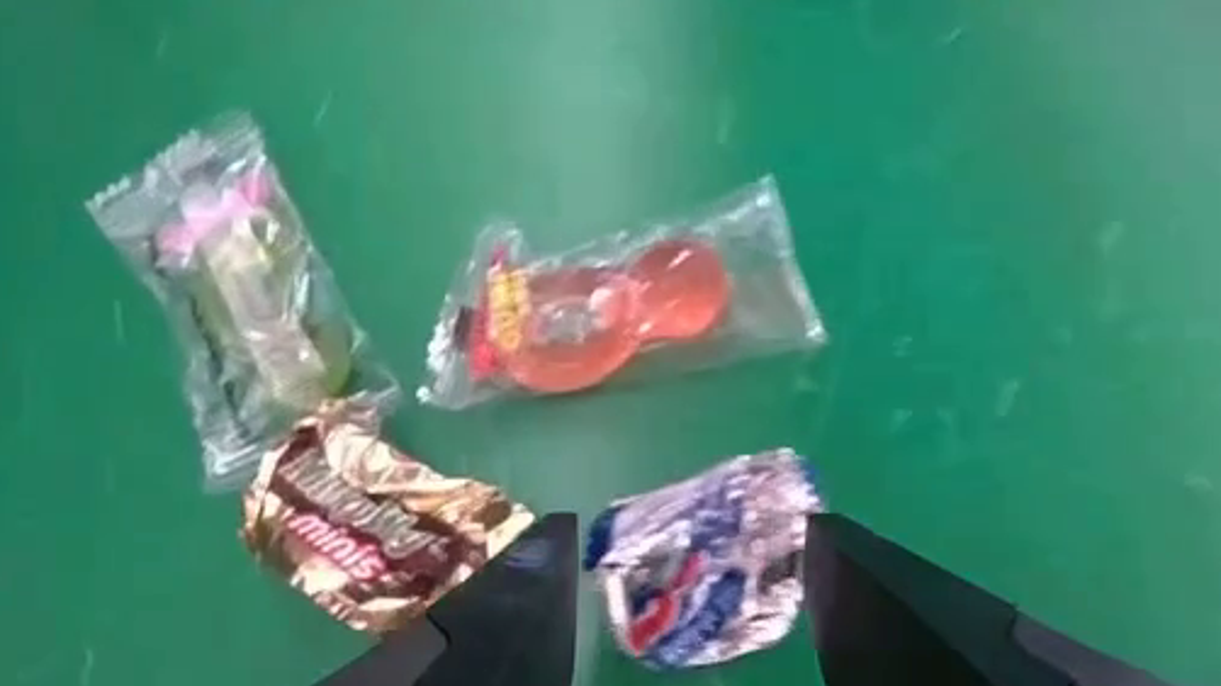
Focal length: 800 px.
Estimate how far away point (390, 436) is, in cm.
14.8
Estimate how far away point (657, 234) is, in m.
0.16
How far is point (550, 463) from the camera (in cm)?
14.6
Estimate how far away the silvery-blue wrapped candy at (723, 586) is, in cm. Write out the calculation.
Real size ≈ 2.9 cm
Edges: (685, 481), (747, 652)
Size in pixels = √((747 - 685)² + (652 - 481)²) = 182 px
Depth = focal length · real size / size in pixels = 800 · 2.9 / 182 = 12.7 cm
